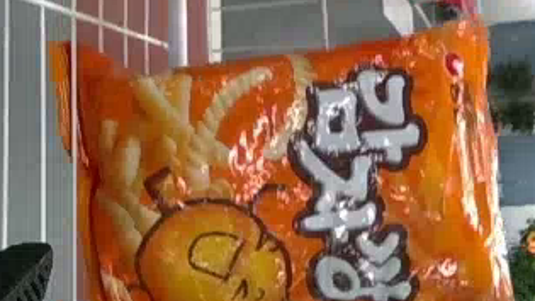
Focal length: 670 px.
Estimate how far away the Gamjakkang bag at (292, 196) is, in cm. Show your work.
True size ≈ 20.9 cm
Edge pixels: (86, 217), (495, 176)
Apparent size = √((495 − 86)² + (217 − 176)²) = 411 px
Depth = focal length × true size / apparent size = 670 × 20.9 / 411 = 34.1 cm
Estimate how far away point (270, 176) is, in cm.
32.0
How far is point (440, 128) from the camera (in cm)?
34.1
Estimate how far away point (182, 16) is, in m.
0.43
